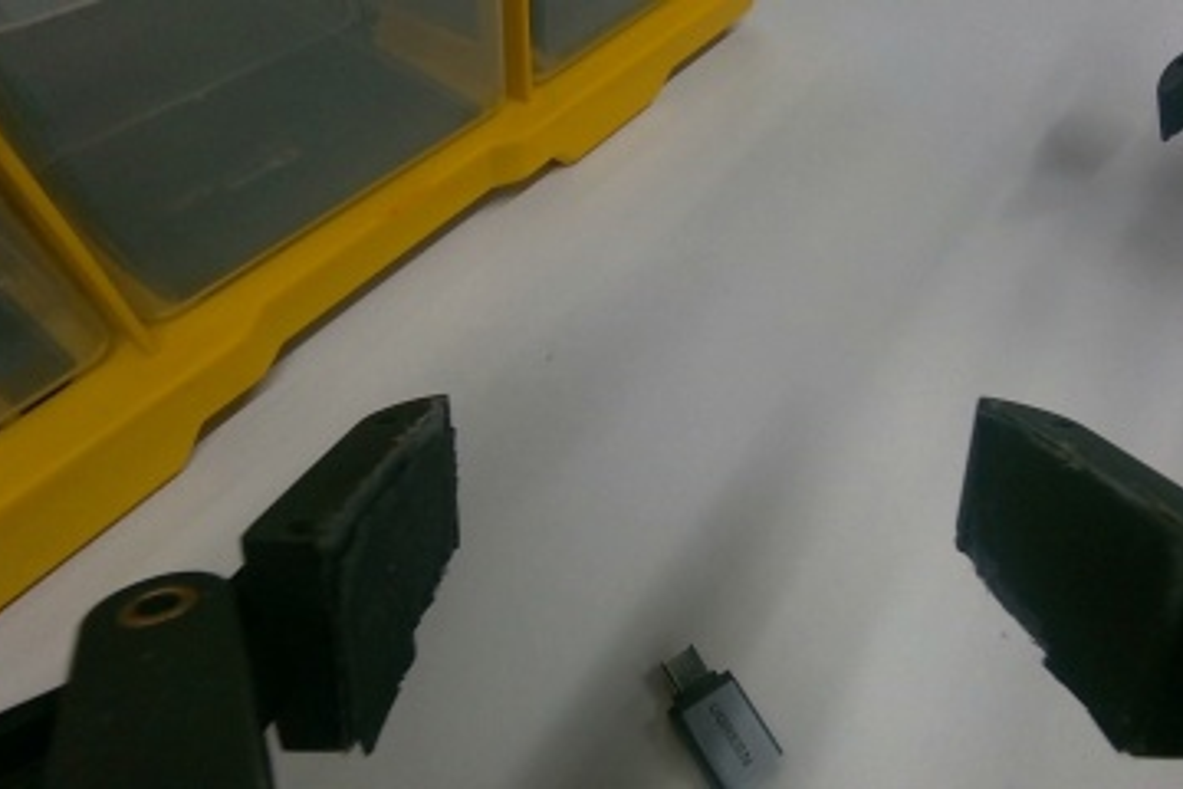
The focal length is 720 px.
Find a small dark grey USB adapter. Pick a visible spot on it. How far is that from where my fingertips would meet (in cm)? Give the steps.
Where the fingertips would meet: at (708, 442), depth ≈ 11.4 cm
Small dark grey USB adapter: at (721, 728), depth ≈ 13.6 cm
Ahead = object depth - fingertip depth = 13.6 - 11.4 = 2.2 cm
Right of the fingertips ≈ 0.5 cm
Down from the fingertips ≈ 5.6 cm
Total distance = √(ahead² + right² + down²) = √(2.2² + 0.5² + 5.6²) = 6.0 cm
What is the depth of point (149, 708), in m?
0.05
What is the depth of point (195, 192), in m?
0.14
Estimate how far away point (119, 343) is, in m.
0.15
